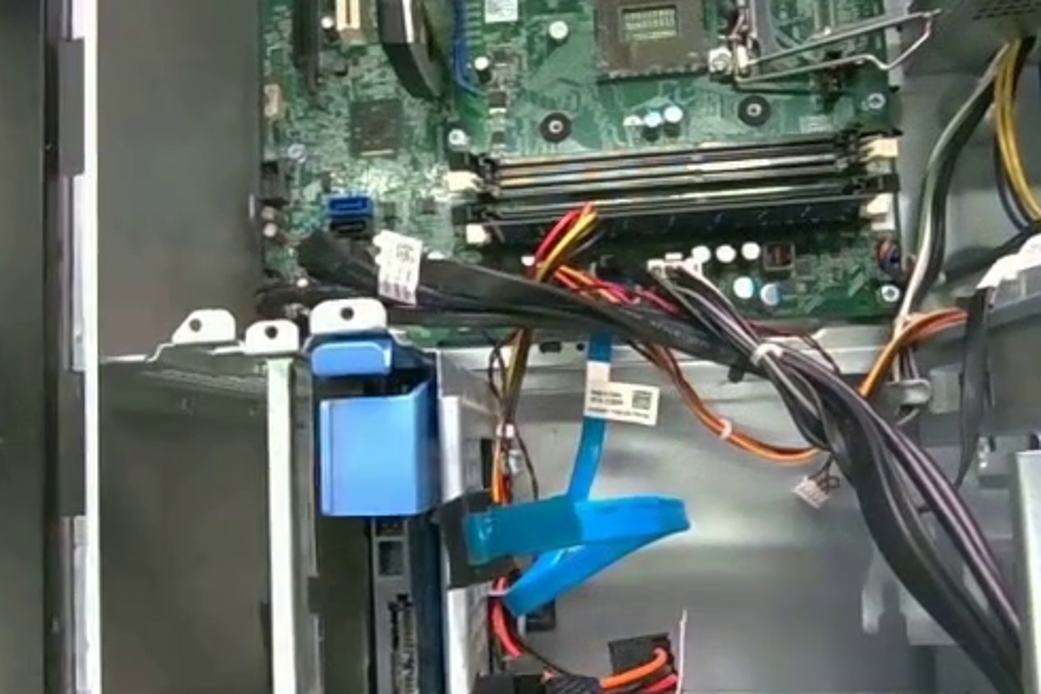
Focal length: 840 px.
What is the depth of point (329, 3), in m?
0.337
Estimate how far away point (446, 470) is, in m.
0.194
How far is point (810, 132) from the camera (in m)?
0.312
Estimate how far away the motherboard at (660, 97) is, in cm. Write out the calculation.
Physical size ≈ 24.2 cm
Edges: (263, 97), (893, 97)
Size in the image = 893 - 263 = 630 px
Distance = focal length * physical size / size in the image = 840 * 24.2 / 630 = 32.3 cm
